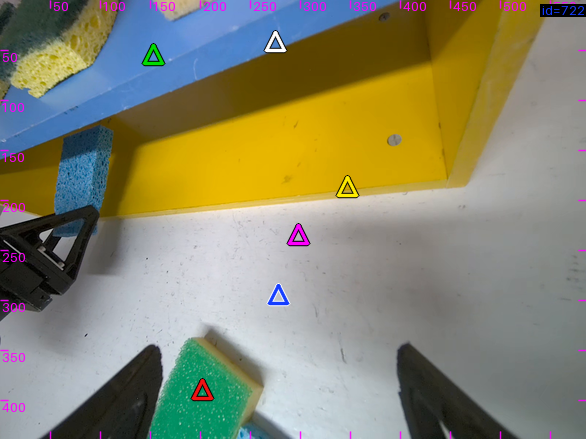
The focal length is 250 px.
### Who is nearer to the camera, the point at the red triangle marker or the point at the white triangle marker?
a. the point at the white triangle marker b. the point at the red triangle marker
a.

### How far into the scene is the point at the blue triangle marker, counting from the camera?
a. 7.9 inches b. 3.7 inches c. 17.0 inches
a.

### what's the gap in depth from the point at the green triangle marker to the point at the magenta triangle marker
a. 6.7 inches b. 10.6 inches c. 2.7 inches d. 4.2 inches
d.

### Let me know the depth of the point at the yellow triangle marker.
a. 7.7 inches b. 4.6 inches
a.

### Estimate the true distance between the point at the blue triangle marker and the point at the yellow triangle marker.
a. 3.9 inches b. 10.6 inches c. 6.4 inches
a.

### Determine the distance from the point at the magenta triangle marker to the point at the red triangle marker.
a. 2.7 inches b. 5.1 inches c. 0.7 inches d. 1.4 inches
b.

